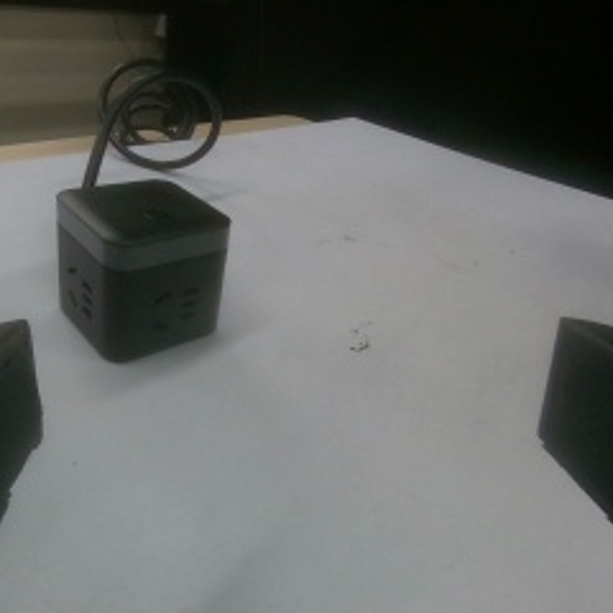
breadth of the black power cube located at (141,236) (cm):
7
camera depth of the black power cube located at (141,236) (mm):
213
